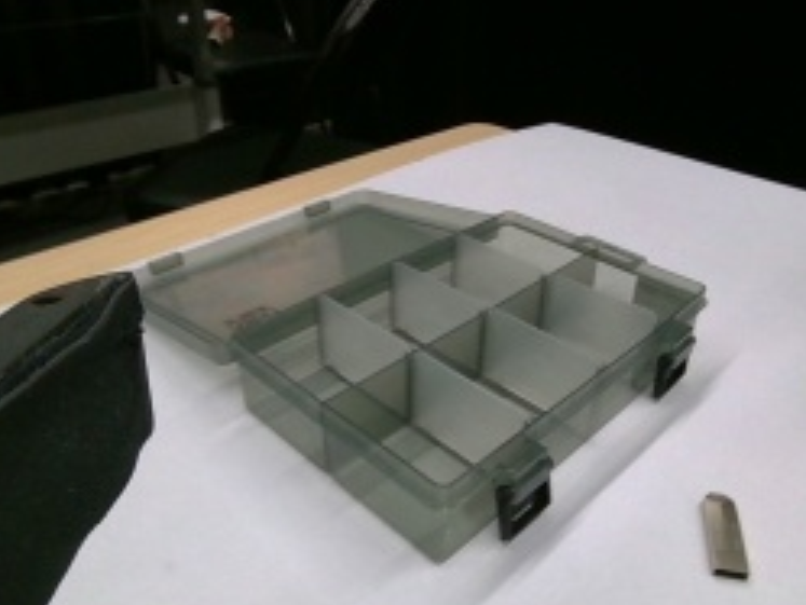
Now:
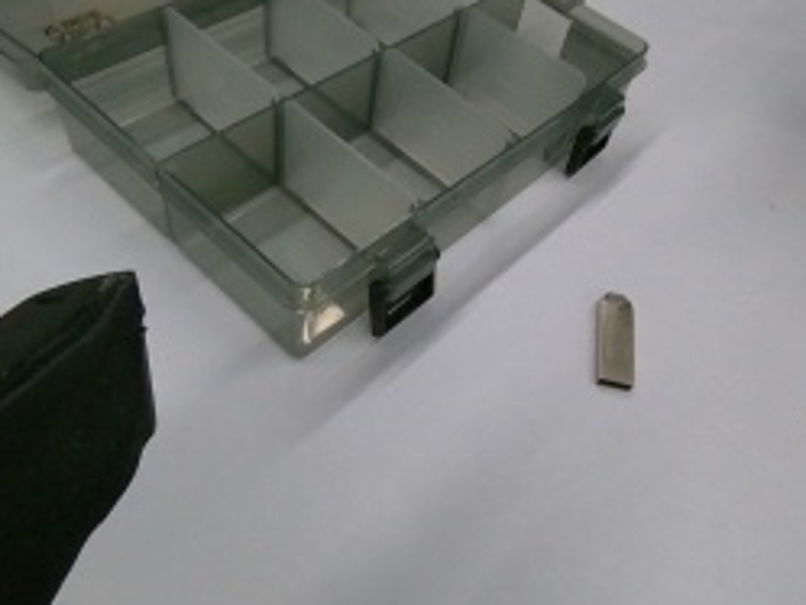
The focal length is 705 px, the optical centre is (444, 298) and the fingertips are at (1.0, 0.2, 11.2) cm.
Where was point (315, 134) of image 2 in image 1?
[441, 375]
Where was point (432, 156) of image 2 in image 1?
[535, 391]
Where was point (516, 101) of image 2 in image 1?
[600, 342]
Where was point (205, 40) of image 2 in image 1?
[351, 314]
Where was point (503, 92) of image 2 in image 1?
[588, 335]
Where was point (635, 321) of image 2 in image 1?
[739, 517]
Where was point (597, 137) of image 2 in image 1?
[675, 362]
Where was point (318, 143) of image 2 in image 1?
[444, 382]
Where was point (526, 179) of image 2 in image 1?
[618, 405]
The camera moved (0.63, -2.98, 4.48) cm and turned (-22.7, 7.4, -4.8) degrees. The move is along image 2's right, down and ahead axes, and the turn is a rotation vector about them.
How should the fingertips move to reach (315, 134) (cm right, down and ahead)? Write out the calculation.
Same point in image 1: (441, 375)
Lens distortion: small
Corrected for the turn = (441, 375) rotated by (22.7, -7.4, 4.8) degrees = (352, 84)
Shift in y = 84 − 134 = -50 px
Pixels from centre = 84 − 298 = -214 px
Depth = (focal length × move down − pixels from centre × move ahead) ÷ shift = (705 × (-2.98) − (-214) × 4.48) ÷ (-50) = (-2100.9 − (-958.72)) ÷ (-50) = -1142.18 ÷ (-50) = 22.8 cm
Right of the camera = (x − centre x) × depth ÷ focal length = (315 − 444) × 22.8 ÷ 705 = -4.2 cm
Down from the camera = (y − centre y) × depth ÷ focal length = (134 − 298) × 22.8 ÷ 705 = -5.3 cm
Offset = (right, down, depth) − fingertips = (-4.2, -5.3, 22.8) − (1.0, 0.2, 11.2) = (-5.2, -5.5, 11.6) cm
Between the fingers? no
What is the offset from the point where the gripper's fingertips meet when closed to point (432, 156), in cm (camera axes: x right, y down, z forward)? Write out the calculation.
Same point in image 1: (535, 391)
Lens distortion: small
Corrected for the turn = (535, 391) rotated by (22.7, -7.4, 4.8) degrees = (447, 111)
Shift in y = 111 − 156 = -45 px
Pixels from centre = 111 − 298 = -187 px
Depth = (focal length × move down − pixels from centre × move ahead) ÷ shift = (705 × (-2.98) − (-187) × 4.48) ÷ (-45) = (-2100.9 − (-837.76)) ÷ (-45) = -1263.14 ÷ (-45) = 28.1 cm
Right of the camera = (x − centre x) × depth ÷ focal length = (432 − 444) × 28.1 ÷ 705 = -0.5 cm
Down from the camera = (y − centre y) × depth ÷ focal length = (156 − 298) × 28.1 ÷ 705 = -5.7 cm
Offset = (right, down, depth) − fingertips = (-0.5, -5.7, 28.1) − (1.0, 0.2, 11.2) = (-1.5, -5.9, 16.9) cm
Between the fingers? no
